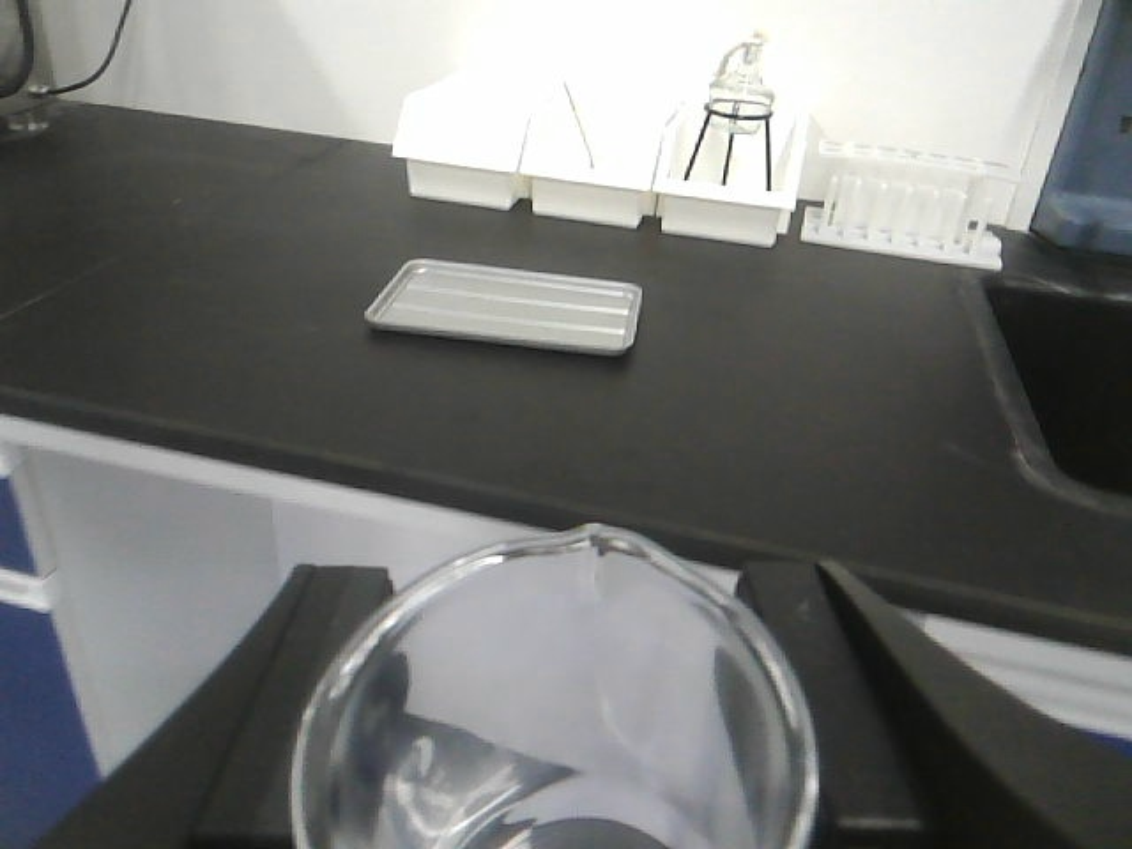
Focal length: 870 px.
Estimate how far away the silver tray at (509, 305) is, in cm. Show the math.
Actual span ≈ 23.7 cm
Opposite edges: (382, 291), (635, 320)
Span in the image = √((635 - 382)² + (320 - 291)²) = 255 px
Distance from the camera = focal length × actual span / span in the image = 870 × 23.7 / 255 = 80.9 cm
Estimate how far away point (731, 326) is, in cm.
82.1
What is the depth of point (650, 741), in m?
0.112
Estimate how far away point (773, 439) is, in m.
0.654
